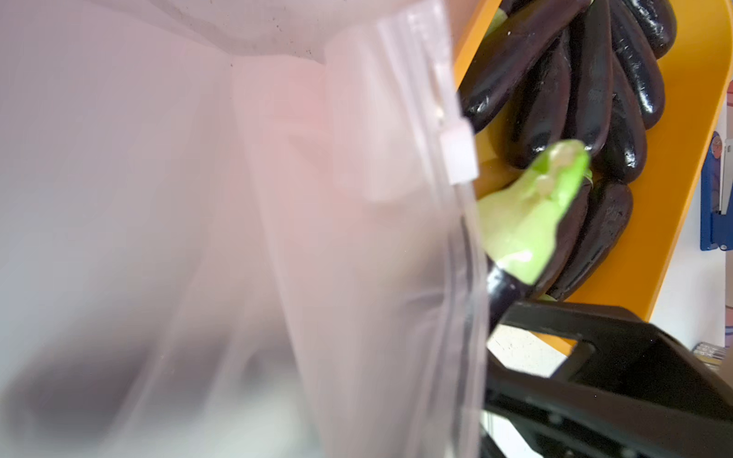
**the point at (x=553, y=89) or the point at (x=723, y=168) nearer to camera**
The point at (x=553, y=89)

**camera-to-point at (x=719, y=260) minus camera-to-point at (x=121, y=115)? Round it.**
10 in

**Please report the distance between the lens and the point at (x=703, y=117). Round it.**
10 in

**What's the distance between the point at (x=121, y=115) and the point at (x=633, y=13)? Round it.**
16 in

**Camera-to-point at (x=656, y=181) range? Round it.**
11 in

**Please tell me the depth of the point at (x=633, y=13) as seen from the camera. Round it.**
11 in

